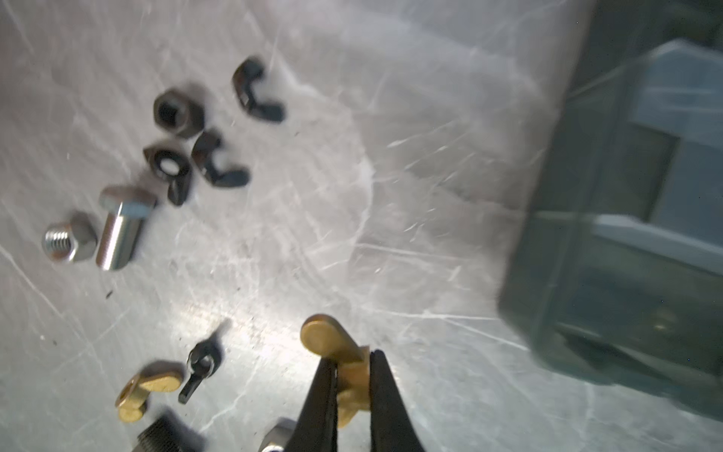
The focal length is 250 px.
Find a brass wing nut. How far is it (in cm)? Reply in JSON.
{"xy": [327, 339], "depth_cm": 8.5}
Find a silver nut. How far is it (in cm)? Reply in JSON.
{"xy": [69, 239], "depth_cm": 16.1}
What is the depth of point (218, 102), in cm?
16.2
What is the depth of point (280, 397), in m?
0.175
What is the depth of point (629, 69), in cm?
11.4
